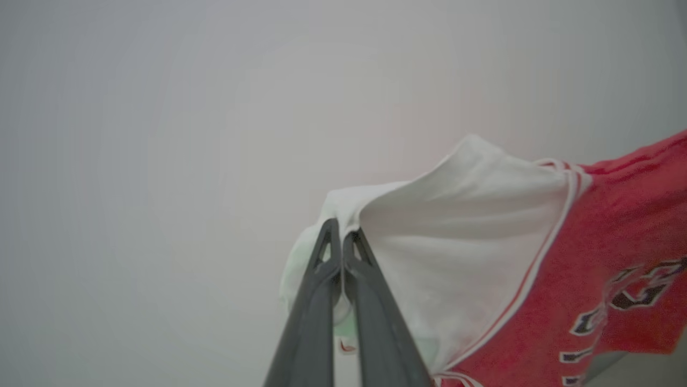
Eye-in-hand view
Operator: How far does the camera sit from the point at <104, 106>? (in cm)
Robot: 31.5 cm
Operator: I wonder if the point at <97, 28> is further away from the camera than the garment at <461, 226>.
Robot: yep
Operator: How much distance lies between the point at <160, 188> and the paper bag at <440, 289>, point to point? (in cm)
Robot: This photo doesn't show any paper bag.
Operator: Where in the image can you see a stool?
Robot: I don't see a stool.
Operator: In this photo, does the plain pale wall at <160, 134> lie less than 70 cm from the point the shot was taken from?
Robot: yep
